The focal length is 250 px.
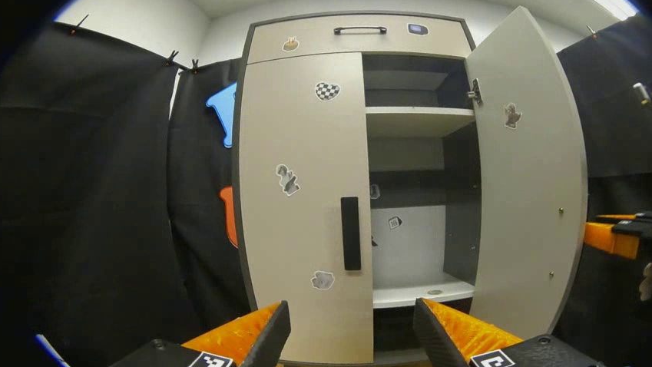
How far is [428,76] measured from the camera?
1.733 ft

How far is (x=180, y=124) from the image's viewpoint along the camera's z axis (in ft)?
3.03

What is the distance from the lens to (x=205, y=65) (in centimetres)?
97.2

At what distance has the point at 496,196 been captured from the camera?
1.124 ft

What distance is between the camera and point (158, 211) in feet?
2.64

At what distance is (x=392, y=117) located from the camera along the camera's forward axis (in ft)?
1.54

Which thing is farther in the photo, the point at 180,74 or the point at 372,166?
the point at 180,74

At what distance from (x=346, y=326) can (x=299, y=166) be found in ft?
1.23

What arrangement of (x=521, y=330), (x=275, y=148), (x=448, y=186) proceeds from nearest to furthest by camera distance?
(x=521, y=330), (x=275, y=148), (x=448, y=186)

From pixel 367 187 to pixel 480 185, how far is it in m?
0.24

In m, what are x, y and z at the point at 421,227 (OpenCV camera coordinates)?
(0.284, 0.149, 0.685)

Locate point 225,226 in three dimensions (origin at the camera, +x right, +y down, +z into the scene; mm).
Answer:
(-408, 190, 917)

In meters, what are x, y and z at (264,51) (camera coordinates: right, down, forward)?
(-0.141, -0.321, 0.450)

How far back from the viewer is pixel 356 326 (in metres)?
0.42

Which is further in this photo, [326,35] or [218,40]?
[218,40]

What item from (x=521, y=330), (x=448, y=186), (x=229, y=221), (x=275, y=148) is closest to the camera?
(x=521, y=330)

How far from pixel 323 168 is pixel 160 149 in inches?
31.65

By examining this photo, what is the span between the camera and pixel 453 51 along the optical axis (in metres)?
0.41

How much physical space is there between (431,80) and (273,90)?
1.345 ft

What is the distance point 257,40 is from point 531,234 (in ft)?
2.15

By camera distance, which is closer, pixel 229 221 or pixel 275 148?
pixel 275 148

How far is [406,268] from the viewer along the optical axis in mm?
689

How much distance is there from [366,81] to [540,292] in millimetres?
643
